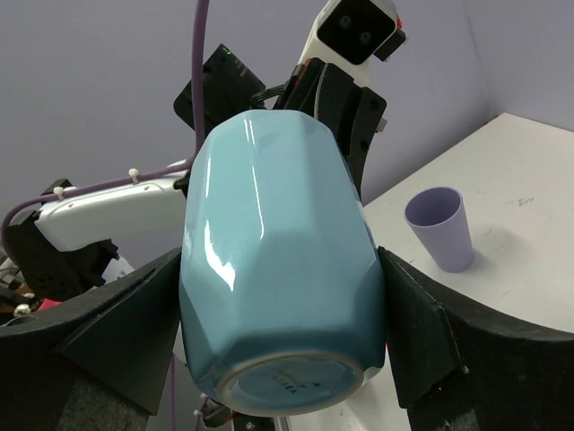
- Which lies at the greater depth: the light blue mug @ (x=282, y=285) or the lavender tumbler @ (x=435, y=215)?
- Of the light blue mug @ (x=282, y=285) and the lavender tumbler @ (x=435, y=215), the one with the larger depth is the lavender tumbler.
- The length of the lavender tumbler @ (x=435, y=215) is what? [centimetres]
- The actual length of the lavender tumbler @ (x=435, y=215) is close to 14.1cm.
- i wonder if the lavender tumbler @ (x=435, y=215) is wider than 10cm
Yes or no?
- No.
